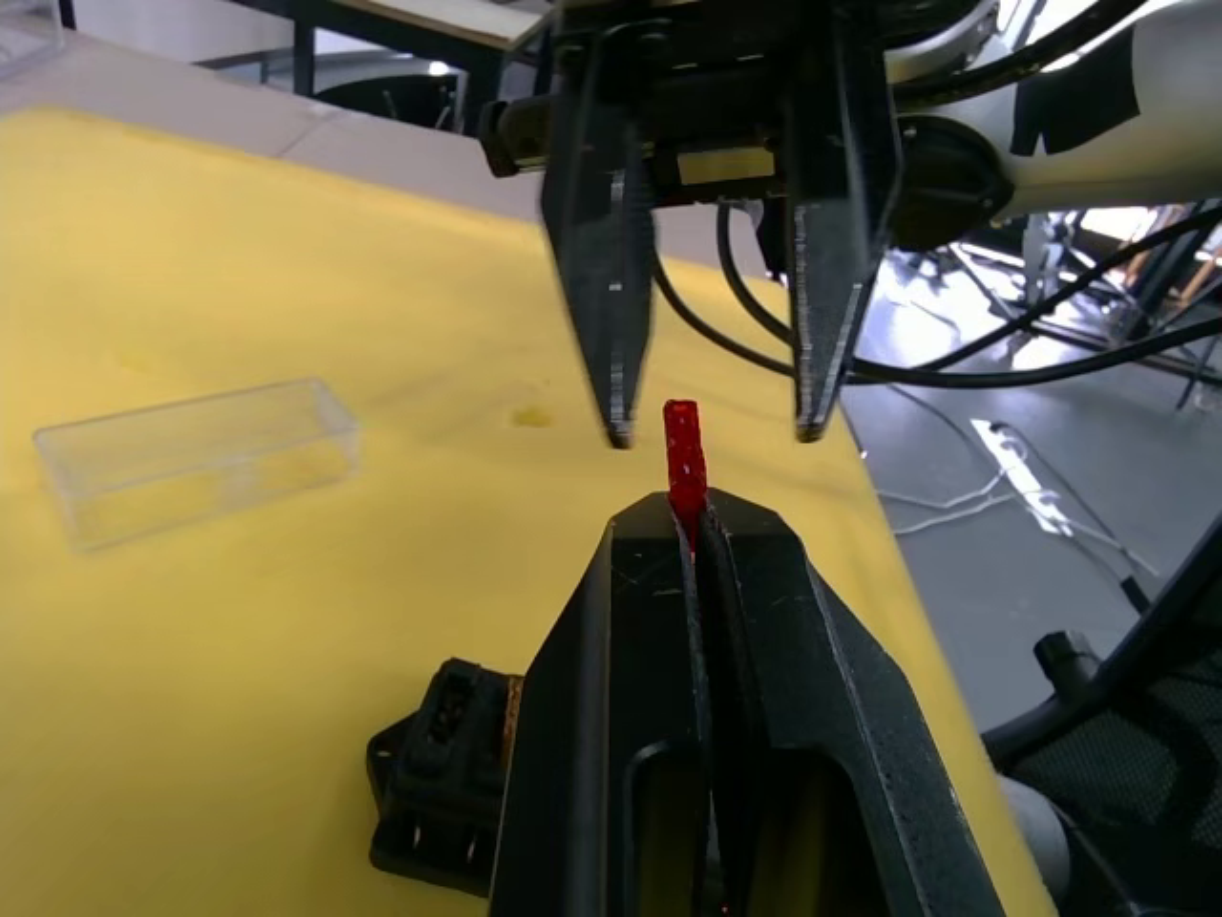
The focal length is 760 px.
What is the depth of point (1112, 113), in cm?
24.6
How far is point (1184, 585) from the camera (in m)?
0.507
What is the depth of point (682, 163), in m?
0.148
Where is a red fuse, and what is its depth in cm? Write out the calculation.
Pixel: (682, 467)
Edge pixels: (682, 399), (692, 548)
Size in pixels = √((692 − 682)² + (548 − 399)²) = 149 px
Actual size ≈ 1.8 cm
Distance from the camera = focal length × actual size / size in pixels = 760 × 1.8 / 149 = 9.2 cm
